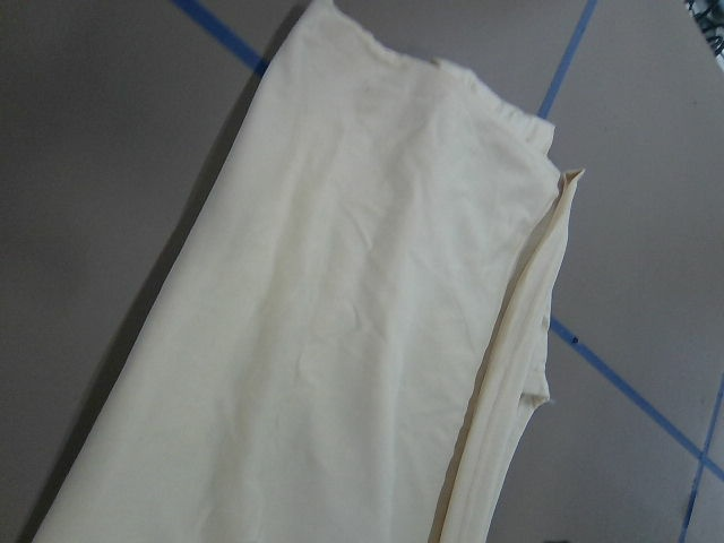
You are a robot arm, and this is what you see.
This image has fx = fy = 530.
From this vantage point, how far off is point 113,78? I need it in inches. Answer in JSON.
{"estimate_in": 9.7}
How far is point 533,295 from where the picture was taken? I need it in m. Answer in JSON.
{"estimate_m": 0.406}
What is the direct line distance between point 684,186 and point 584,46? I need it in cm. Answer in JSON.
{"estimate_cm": 20.3}
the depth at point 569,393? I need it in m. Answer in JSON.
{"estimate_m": 0.435}
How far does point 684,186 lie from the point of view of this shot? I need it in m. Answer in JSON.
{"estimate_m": 0.552}
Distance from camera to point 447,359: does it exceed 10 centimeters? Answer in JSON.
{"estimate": true}
